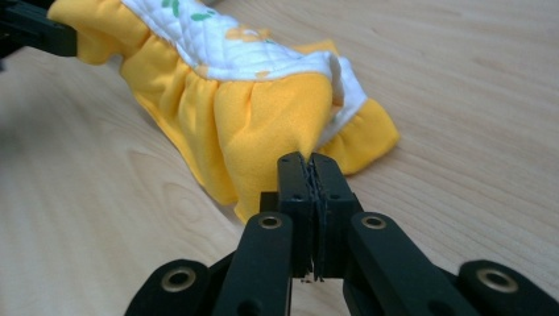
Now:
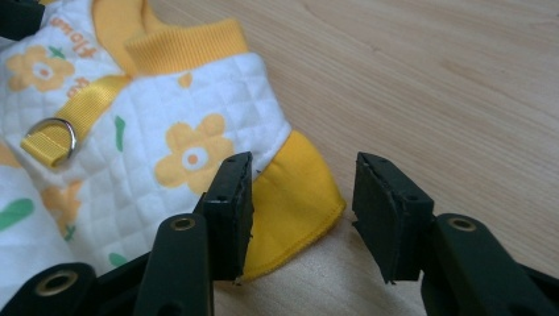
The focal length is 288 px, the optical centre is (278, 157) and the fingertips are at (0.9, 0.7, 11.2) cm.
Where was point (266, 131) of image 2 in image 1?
[353, 97]
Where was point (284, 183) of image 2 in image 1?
[363, 126]
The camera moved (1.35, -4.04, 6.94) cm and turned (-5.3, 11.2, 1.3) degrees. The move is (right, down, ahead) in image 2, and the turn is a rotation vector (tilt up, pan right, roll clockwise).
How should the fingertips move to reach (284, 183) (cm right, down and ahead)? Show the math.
Match in image 1: (363, 126)
Lens distortion: small
Corrected for the turn = (363, 126) rotated by (5.3, -11.2, -1.3) degrees = (304, 99)
Parallax in y = 99 - 183 = -84 px
Pixels from centre = 99 - 157 = -58 px
Depth = (focal length * move down - pixels from centre * move ahead) / parallax = (288 * (-4.04) - (-58) * 6.94) / (-84) = (-1163.52 - (-402.52)) / (-84) = -761 / (-84) = 9.1 cm
Right of the camera = (x - centre x) * depth / focal length = (284 - 278) * 9.1 / 288 = 0.2 cm
Down from the camera = (y - centre y) * depth / focal length = (183 - 157) * 9.1 / 288 = 0.8 cm
From the fingertips = (right, down, depth) - fingertips = (0.2, 0.8, 9.1) - (0.9, 0.7, 11.2) = (-0.7, 0.1, -2.1) cm
Between the fingers? yes
